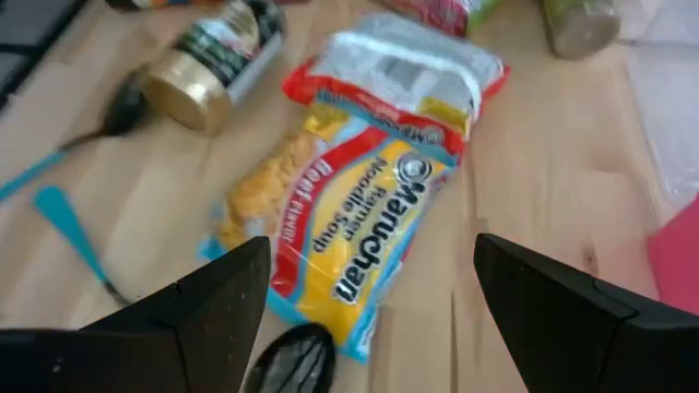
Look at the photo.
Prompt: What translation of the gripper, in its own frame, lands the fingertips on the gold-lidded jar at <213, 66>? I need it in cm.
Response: left: 10.3 centimeters; up: 5.2 centimeters; forward: 16.0 centimeters

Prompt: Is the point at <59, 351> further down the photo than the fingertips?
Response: yes

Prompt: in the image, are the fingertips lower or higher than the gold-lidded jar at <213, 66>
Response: lower

